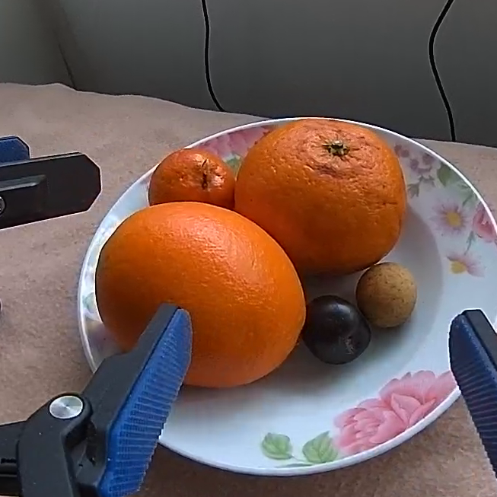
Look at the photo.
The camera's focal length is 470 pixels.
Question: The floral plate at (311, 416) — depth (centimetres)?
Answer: approx. 15.0 centimetres

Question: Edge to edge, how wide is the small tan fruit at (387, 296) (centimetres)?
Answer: approx. 2.4 centimetres

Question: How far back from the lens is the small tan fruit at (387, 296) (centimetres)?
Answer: approx. 17.6 centimetres

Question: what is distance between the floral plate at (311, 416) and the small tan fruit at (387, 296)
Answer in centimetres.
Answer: approx. 5.5 centimetres

